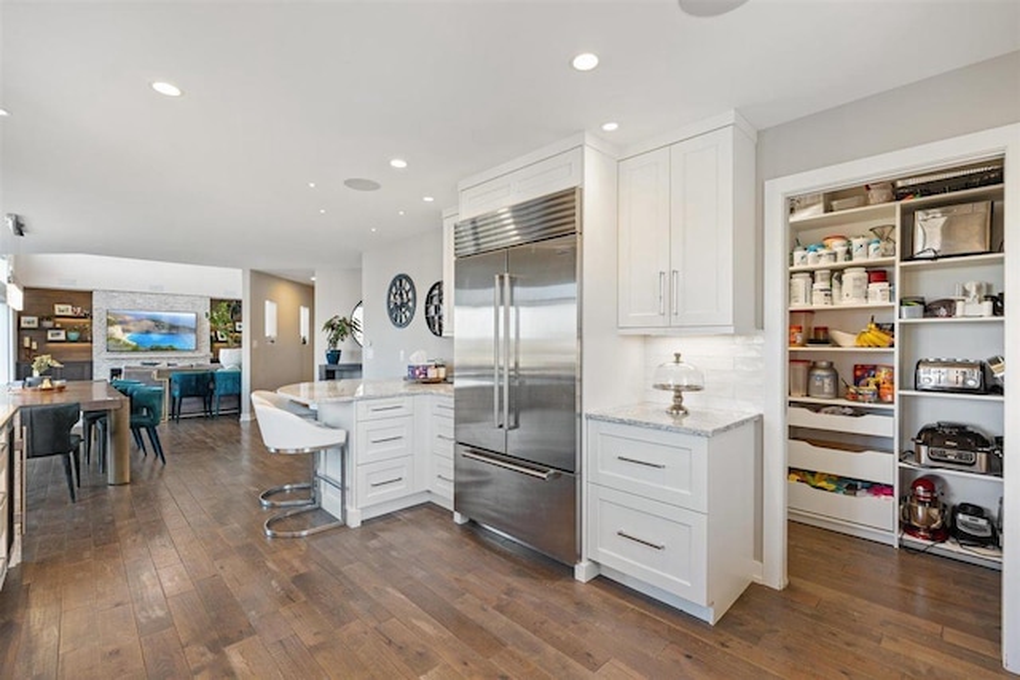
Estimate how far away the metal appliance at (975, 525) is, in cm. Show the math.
Edges: (951, 529), (997, 529)
Actual span: about 26.5 cm
Span in the image = 997 - 951 = 46 px
Focal length: about 480 px
Depth = focal length * actual span / span in the image = 480 * 26.5 / 46 = 276.5 cm
